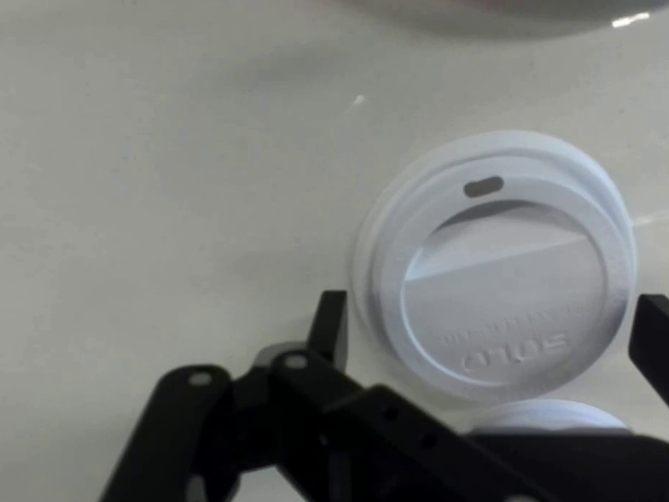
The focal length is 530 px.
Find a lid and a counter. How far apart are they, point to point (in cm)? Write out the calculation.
Lid: pixel (502, 275), depth ~ 16.4 cm
Counter: pixel (104, 239), depth ~ 17.3 cm
Difference across the image ~ 12.8 cm
Depth difference = 17.3 - 16.4 = 0.9 cm
Straight-line distance = sqrt(difference across the image**2 + depth difference**2) = sqrt(12.8**2 + 0.9**2) = 12.8 cm
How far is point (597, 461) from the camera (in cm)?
8.9
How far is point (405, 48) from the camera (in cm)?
15.3
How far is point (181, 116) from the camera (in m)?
0.16
